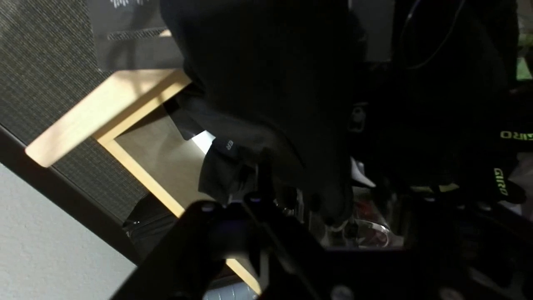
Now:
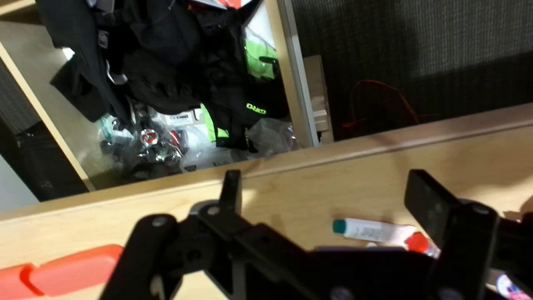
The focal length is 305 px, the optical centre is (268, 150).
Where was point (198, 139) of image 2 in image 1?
hidden
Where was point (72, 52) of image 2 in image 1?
[206, 139]
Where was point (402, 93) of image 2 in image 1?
out of view
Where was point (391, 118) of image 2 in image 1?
out of view
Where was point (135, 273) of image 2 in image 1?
on the gripper
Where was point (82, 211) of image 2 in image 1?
out of view
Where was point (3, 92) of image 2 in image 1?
[97, 185]
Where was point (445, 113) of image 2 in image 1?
out of view
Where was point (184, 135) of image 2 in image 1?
hidden
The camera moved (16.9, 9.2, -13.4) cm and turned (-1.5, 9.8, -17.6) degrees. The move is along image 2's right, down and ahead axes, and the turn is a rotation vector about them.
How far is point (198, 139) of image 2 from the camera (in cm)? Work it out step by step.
Same point in image 1: hidden, so can't triangulate
Depth ≈ 46.7 cm
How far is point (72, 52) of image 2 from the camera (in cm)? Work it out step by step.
Same point in image 1: (206, 139)
Lens distortion: small
Corrected for the turn = (206, 139) rotated by (1.5, -9.8, 17.6) degrees = (158, 103)
Parallax in x = 158 - 72 = 86 px
Pixels from centre = 158 - 268 = -110 px
Depth = (focal length * move right - pixels from centre * move ahead) / parallax = (305 * 16.9 - (-110) * (-13.4)) / 86 = (5154.5 - 1474) / 86 = 3680.5 / 86 = 42.8 cm
